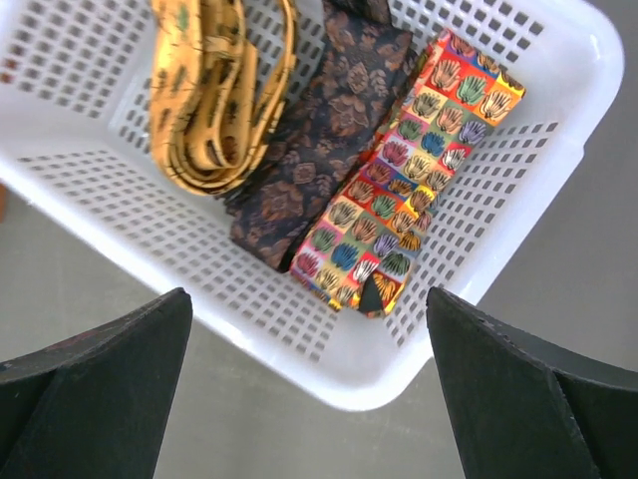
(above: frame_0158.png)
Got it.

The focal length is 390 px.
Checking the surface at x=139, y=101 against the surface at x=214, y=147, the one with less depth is the surface at x=214, y=147.
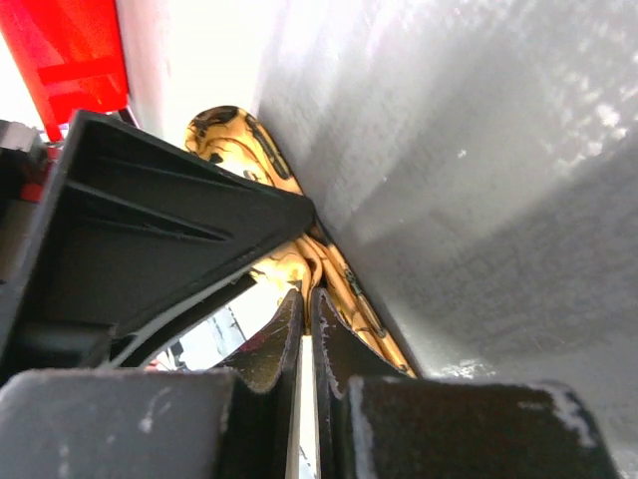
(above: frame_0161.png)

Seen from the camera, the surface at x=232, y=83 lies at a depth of 16.9 cm.
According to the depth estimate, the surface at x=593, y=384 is 7.8 cm from the camera.
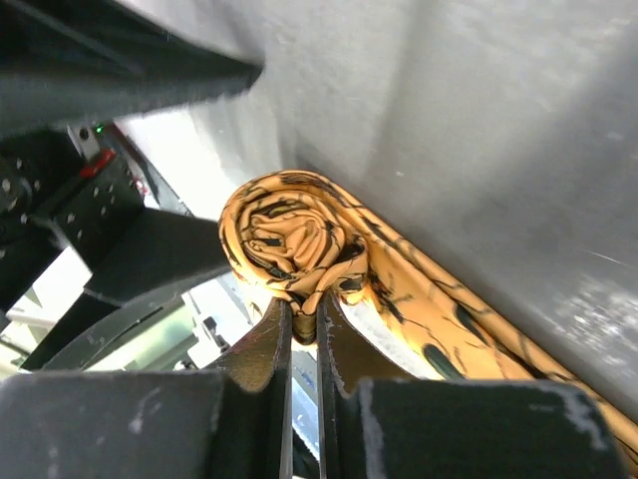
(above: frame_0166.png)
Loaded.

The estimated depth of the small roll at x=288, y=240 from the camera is 13.6 cm.
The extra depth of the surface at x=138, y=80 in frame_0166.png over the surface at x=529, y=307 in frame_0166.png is 2.1 cm.
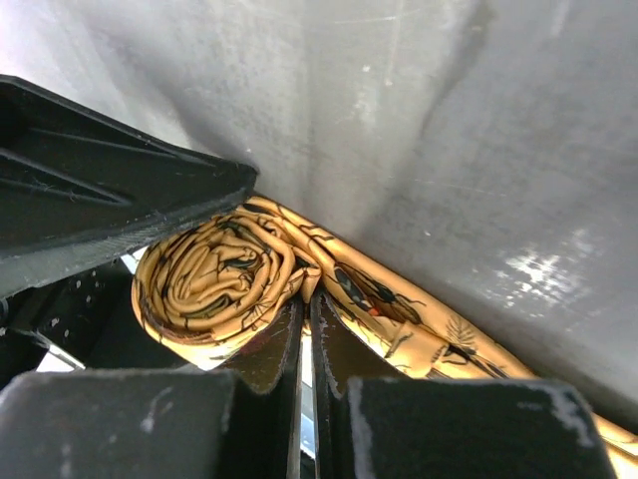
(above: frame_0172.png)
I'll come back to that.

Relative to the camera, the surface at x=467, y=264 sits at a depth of 9.4 cm.
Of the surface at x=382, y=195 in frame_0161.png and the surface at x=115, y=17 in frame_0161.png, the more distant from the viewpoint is the surface at x=115, y=17 in frame_0161.png.
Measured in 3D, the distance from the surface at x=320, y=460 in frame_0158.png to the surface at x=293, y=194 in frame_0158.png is 24.5 cm.
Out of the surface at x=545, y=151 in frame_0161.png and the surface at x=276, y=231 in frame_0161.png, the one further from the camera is the surface at x=276, y=231 in frame_0161.png.
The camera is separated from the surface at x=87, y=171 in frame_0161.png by 11.7 cm.
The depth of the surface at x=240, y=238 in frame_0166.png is 13.4 cm.
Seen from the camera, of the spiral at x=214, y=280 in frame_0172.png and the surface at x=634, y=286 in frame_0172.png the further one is the spiral at x=214, y=280 in frame_0172.png.
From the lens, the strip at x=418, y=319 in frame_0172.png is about 11.3 cm away.
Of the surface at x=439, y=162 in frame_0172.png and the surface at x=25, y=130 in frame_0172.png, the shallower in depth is the surface at x=439, y=162 in frame_0172.png.
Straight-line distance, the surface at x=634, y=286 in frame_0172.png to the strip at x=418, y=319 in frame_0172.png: 5.3 cm.
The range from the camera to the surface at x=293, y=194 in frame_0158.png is 29.4 cm.
